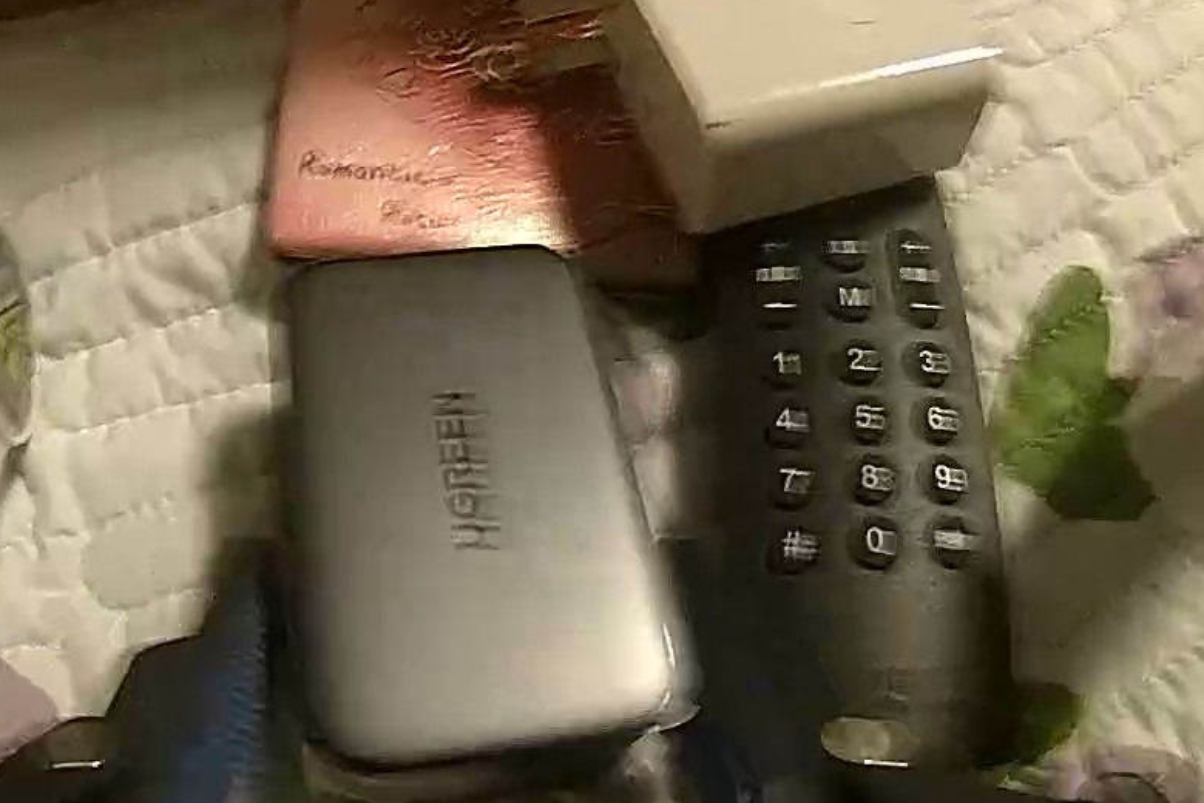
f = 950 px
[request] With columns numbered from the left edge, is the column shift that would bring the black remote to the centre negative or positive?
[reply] Negative
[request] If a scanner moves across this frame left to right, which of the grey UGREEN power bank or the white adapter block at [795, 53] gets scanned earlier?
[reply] The grey UGREEN power bank
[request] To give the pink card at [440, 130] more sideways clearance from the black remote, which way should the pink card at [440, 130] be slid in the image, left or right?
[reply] Left
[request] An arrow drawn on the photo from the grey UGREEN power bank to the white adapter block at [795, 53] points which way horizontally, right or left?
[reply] Right
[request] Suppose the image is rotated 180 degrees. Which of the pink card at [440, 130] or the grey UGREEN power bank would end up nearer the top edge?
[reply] The grey UGREEN power bank
